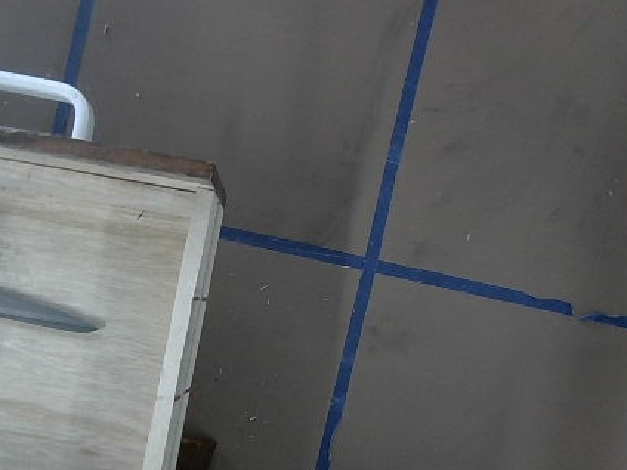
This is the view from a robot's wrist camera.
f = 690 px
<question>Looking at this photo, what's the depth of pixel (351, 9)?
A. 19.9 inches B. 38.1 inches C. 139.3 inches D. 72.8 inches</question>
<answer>A</answer>
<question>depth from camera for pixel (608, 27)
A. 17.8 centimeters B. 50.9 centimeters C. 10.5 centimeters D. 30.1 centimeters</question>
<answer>B</answer>
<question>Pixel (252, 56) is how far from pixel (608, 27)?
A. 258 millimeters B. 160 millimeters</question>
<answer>A</answer>
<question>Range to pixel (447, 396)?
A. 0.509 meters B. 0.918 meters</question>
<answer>A</answer>
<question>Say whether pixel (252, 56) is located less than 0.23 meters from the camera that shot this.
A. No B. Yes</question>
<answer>A</answer>
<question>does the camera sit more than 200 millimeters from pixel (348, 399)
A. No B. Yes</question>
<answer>B</answer>
